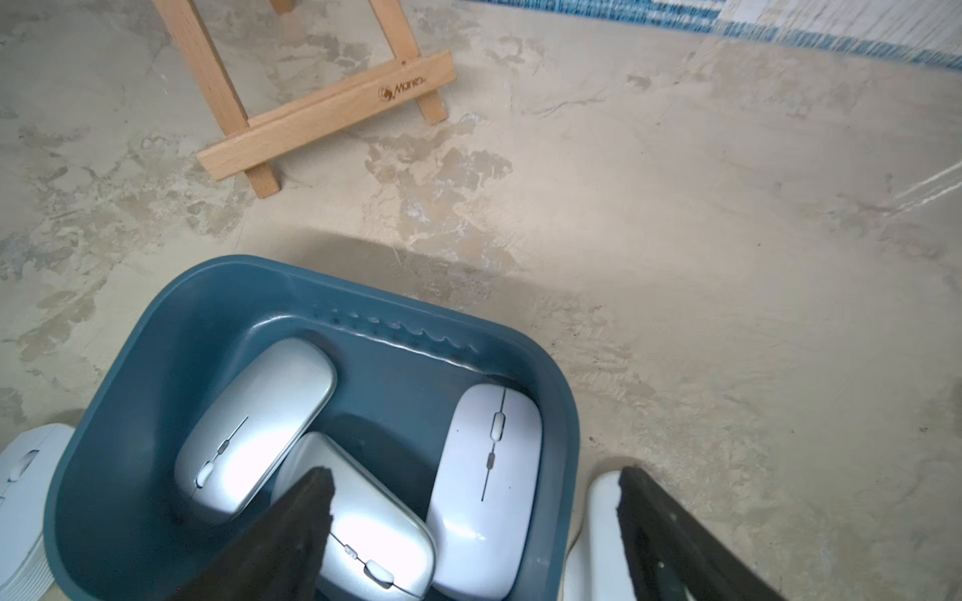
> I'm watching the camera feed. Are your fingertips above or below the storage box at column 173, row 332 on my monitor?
Below.
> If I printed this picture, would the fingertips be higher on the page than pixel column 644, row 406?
No.
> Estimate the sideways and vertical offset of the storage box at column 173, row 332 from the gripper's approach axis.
Left: 184 millimeters; down: 21 millimeters.
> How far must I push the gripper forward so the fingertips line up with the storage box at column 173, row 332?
109 millimeters.
